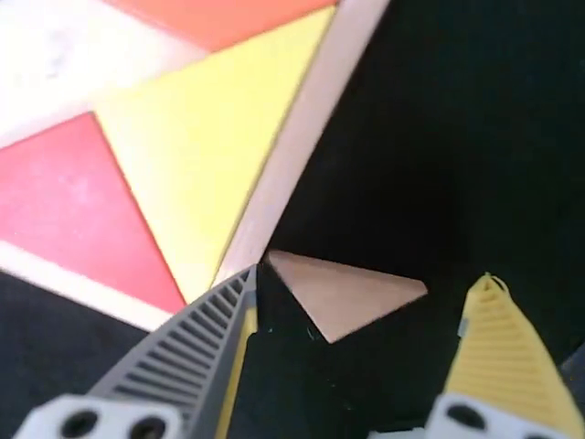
distance from camera to the spot at x=276, y=80? (Unit: inches) Answer: 4.6
which is nearer, the pale pinkish triangle near x=343, y=292 or the spot at x=382, y=54 Answer: spot at x=382, y=54
Q: distance between the pale pinkish triangle near x=343, y=292 and the yellow triangle near x=210, y=155? (Unit: inches) Answer: 2.4
Is the spot at x=143, y=377 farther from the camera than the yellow triangle near x=210, y=155, or is it the other way around? Answer: yellow triangle near x=210, y=155
Find the distance between the spot at x=425, y=37 and the camera. (Unit: inches) Answer: 4.4
What depth would a depth sensor at the camera report for the spot at x=582, y=283? (Unit: inches) Answer: 5.1
How far do you reckon the spot at x=425, y=37 is from the spot at x=276, y=80? (Unit: inches) Answer: 1.6
Depth reading at the spot at x=345, y=59? (Unit: inches) Answer: 4.5
